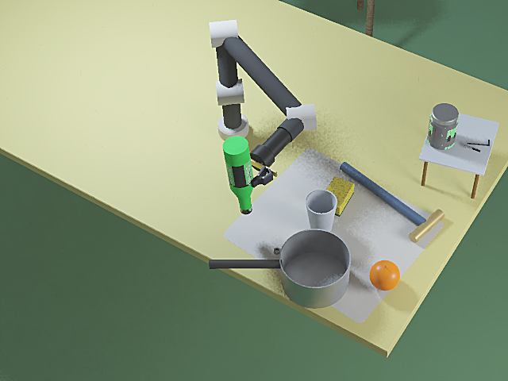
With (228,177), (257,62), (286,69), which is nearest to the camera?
(228,177)

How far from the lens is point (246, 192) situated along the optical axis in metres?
2.316

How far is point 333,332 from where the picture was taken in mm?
3175

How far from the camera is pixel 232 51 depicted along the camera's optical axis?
2463 millimetres

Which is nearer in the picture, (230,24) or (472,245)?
(230,24)

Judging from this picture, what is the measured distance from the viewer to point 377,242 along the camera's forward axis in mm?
2427

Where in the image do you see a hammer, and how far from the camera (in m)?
(396, 204), 2.469 m

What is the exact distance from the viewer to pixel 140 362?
3140 mm

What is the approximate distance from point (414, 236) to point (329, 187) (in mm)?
253

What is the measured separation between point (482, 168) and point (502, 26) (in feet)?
5.966

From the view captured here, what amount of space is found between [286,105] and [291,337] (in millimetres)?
1022

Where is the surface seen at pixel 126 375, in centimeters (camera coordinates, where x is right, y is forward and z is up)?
(-41.0, 311.4, -59.5)

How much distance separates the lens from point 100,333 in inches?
126.52

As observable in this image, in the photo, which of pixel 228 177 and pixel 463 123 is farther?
pixel 463 123

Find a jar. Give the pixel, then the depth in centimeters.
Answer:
[443,126], 237.4 centimeters

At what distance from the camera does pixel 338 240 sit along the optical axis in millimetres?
2335

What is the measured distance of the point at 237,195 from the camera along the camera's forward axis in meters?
2.332

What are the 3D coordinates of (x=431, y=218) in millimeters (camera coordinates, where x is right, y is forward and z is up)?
(446, 2432, -71)

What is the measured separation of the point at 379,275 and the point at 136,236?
1.366 m
